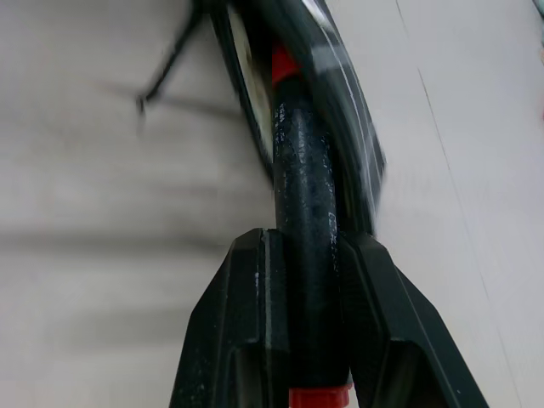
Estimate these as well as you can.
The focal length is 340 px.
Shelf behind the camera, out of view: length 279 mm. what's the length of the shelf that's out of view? 279 mm
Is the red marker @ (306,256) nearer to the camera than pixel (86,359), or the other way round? The red marker @ (306,256)
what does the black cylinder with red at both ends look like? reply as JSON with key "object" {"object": "marker or pen"}
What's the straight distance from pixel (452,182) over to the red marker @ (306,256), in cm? 23 cm
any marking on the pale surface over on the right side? Yes, a thin dark line runs down it at a slight slant.
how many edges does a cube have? A cube has 12 edges.
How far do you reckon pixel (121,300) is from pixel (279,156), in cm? 8 cm
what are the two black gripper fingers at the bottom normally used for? They're used to grasp and hold objects.
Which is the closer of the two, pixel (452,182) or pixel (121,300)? Pixel (121,300)
